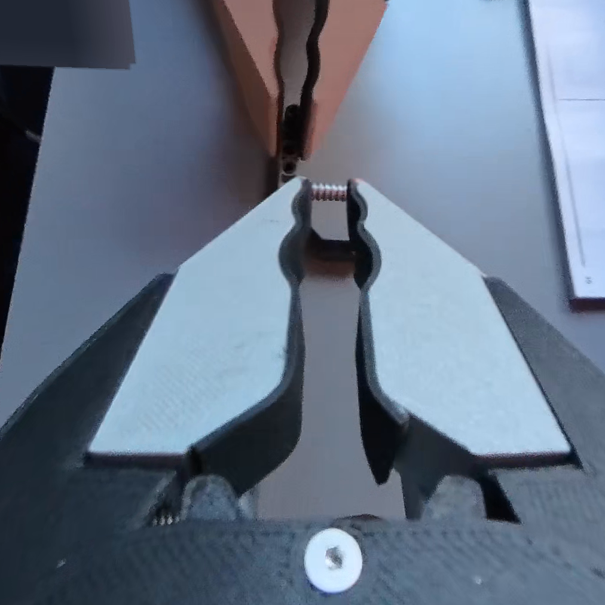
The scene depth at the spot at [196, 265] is 0.10 m.
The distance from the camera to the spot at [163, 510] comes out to 0.07 m.
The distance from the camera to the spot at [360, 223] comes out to 0.11 m.
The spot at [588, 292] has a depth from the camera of 0.20 m.
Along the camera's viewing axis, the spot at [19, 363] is 0.21 m out.
